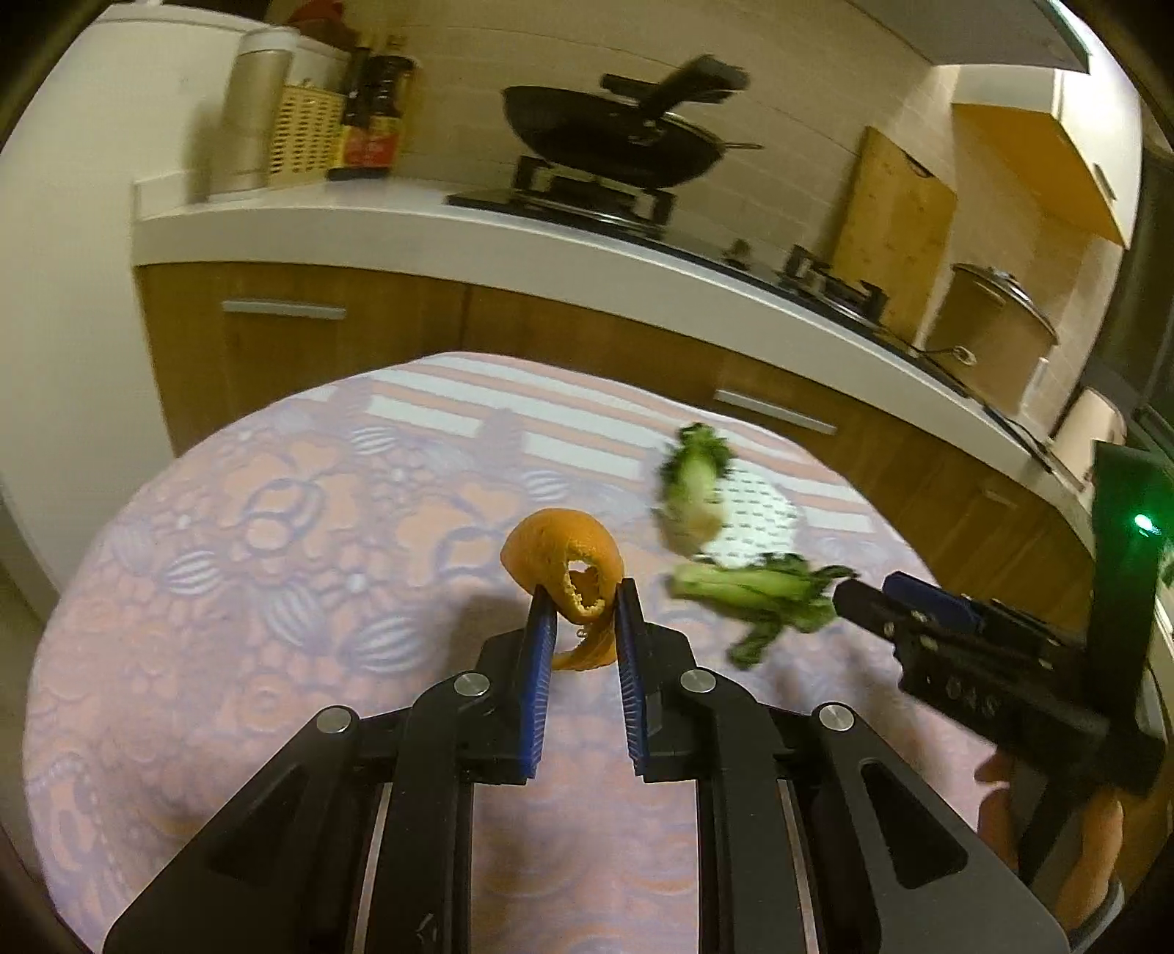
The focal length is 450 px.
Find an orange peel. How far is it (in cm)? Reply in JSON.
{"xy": [556, 538], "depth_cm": 11.8}
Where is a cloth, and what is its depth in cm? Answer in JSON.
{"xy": [312, 558], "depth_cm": 16.7}
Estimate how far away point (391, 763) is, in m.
0.06
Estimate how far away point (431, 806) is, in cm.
4.7
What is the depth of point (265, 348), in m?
0.34
